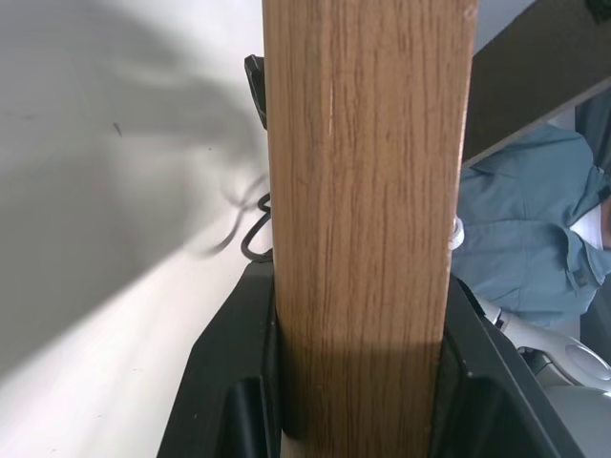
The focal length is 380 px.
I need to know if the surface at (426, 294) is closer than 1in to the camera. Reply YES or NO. NO
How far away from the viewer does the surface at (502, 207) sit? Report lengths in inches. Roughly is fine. 32in.
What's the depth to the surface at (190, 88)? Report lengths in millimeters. Looks like 251mm.
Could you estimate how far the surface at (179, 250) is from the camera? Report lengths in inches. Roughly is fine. I'd say 9in.
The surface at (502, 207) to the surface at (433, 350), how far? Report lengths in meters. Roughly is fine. Estimated: 0.85m.
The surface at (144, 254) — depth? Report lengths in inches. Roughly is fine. About 8in from the camera.
